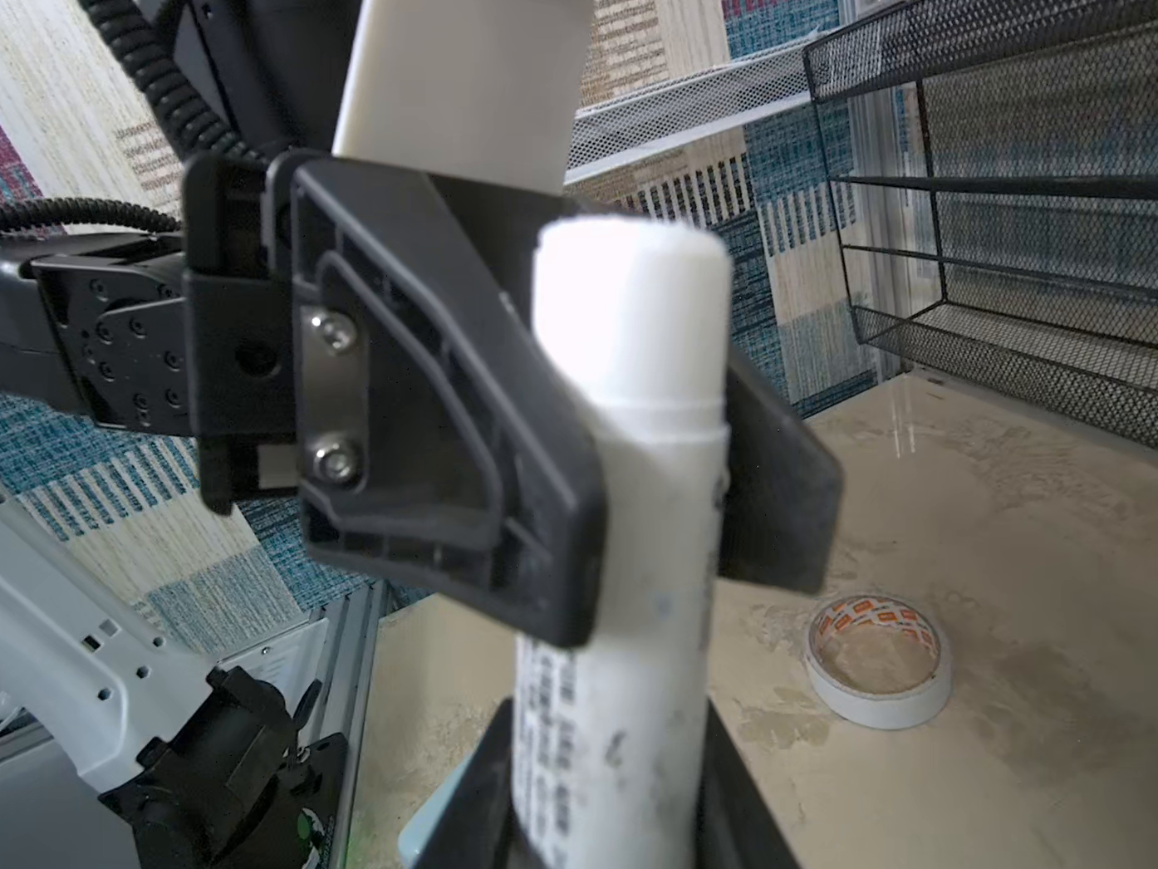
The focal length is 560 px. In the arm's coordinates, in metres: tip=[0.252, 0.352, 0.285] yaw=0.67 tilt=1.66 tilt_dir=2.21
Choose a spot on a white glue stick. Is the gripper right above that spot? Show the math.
White glue stick: pixel (631, 278)
Where the gripper would land: (597, 732)
Offset right in the image ≈ 0.022 m
Offset up in the image ≈ -0.012 m (measured in the arm's xy plane; from this camera angle, the point appears above the landing spot)
Image right, in the arm's axes = (cos(yaw), sin(yaw)) = (cos(0.67), sin(0.67)) = (0.784, 0.621)
Image up, in the arm's axes = (-sin(yaw), cos(yaw)) = (-0.621, 0.784)
Move = offset right × image right + offset up × image up = 0.022 × (0.784, 0.621) + (-0.012) × (-0.621, 0.784) = (0.025, 0.004) m
Goal = tip + move = (0.252, 0.352) + (0.025, 0.004) = (0.277, 0.356) m
Length of the move = √(0.025² + 0.004²) = 0.025 m
Lined up (within 0.02 m)? 0.025 ≥ 0.02, so no
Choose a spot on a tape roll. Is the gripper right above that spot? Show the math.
Tape roll: pixel (886, 711)
Where the gripper would land: (597, 732)
Offset right in the image ≈ 0.117 m
Offset up in the image ≈ 0.187 m
Image right, in the arm's axes = (cos(yaw), sin(yaw)) = (cos(0.67), sin(0.67)) = (0.784, 0.621)
Image up, in the arm's axes = (-sin(yaw), cos(yaw)) = (-0.621, 0.784)
Move = offset right × image right + offset up × image up = 0.117 × (0.784, 0.621) + 0.187 × (-0.621, 0.784) = (-0.024, 0.219) m
Goal = tip + move = (0.252, 0.352) + (-0.024, 0.219) = (0.228, 0.571) m
Length of the move = √((-0.024)² + 0.219²) = 0.220 m
Lined up (within 0.02 m)? 0.220 ≥ 0.02, so no
